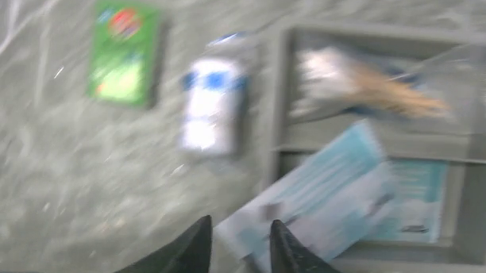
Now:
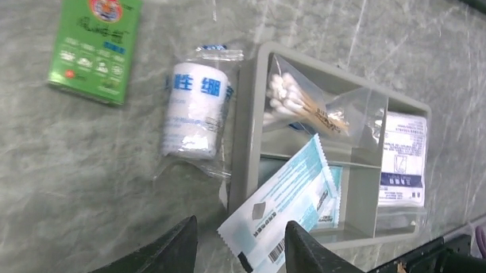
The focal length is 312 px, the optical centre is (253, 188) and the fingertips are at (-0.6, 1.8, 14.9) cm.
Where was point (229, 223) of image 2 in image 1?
[230, 223]
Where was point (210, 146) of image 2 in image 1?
[220, 141]
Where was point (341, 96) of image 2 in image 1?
[428, 63]
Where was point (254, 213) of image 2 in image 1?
[265, 213]
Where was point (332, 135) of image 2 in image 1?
[412, 118]
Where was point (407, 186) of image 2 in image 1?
out of view
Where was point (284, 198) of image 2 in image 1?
[312, 198]
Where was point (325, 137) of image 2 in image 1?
[407, 122]
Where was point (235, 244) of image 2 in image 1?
[239, 246]
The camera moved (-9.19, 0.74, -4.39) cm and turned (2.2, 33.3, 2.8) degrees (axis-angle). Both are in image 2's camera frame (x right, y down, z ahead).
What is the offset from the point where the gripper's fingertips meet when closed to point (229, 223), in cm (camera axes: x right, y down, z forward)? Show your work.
Match in image 1: (230, 223)
Lens distortion: small
Corrected for the turn = (230, 223) rotated by (-2.2, -33.3, -2.8) degrees = (16, 253)
Shift in x = 16 - 229 = -213 px
Pixels from centre = 16 - 253 = -237 px
Depth = (focal length * move right - pixels from centre * move ahead) / shift = (312 * (-9.19) - (-237) * (-4.39)) / (-213) = (-2867.28 - 1040.43) / (-213) = -3907.71 / (-213) = 18.3 cm
Right of the camera = (x - centre x) * depth / focal length = (229 - 253) * 18.3 / 312 = -1.4 cm
Down from the camera = (y - centre y) * depth / focal length = (223 - 188) * 18.3 / 312 = 2.1 cm
From the fingertips = (right, down, depth) - fingertips = (-1.4, 2.1, 18.3) - (-0.6, 1.8, 14.9) = (-0.8, 0.3, 3.4) cm
If I closed now, would that point be between the fingertips? no
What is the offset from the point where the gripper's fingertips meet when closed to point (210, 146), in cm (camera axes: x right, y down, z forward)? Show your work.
Match in image 1: (220, 141)
Lens distortion: small
Corrected for the turn = (220, 141) rotated by (-2.2, -33.3, -2.8) degrees = (-5, 149)
Shift in x = -5 - 210 = -215 px
Pixels from centre = -5 - 253 = -258 px
Depth = (focal length * move right - pixels from centre * move ahead) / shift = (312 * (-9.19) - (-258) * (-4.39)) / (-215) = (-2867.28 - 1132.62) / (-215) = -3999.9 / (-215) = 18.6 cm
Right of the camera = (x - centre x) * depth / focal length = (210 - 253) * 18.6 / 312 = -2.6 cm
Down from the camera = (y - centre y) * depth / focal length = (146 - 188) * 18.6 / 312 = -2.5 cm
From the fingertips = (right, down, depth) - fingertips = (-2.6, -2.5, 18.6) - (-0.6, 1.8, 14.9) = (-2.0, -4.3, 3.7) cm
If I closed now, would that point be between the fingertips? no
